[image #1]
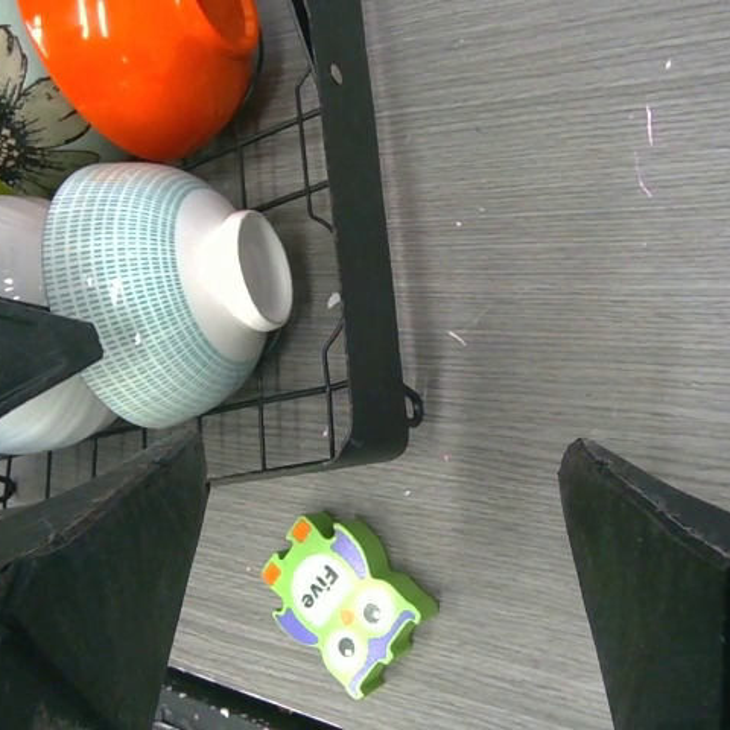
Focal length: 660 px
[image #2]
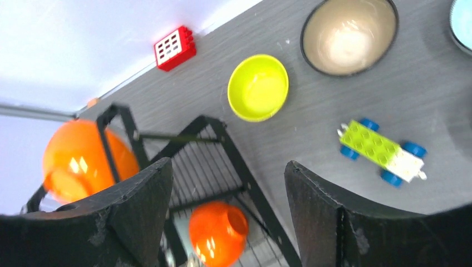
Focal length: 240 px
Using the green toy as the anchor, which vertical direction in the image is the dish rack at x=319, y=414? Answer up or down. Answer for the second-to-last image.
up
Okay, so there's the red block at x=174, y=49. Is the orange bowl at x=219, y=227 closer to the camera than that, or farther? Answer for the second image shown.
closer
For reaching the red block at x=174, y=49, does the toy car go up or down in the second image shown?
up
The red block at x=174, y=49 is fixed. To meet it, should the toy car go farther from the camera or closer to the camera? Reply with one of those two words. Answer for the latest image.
farther
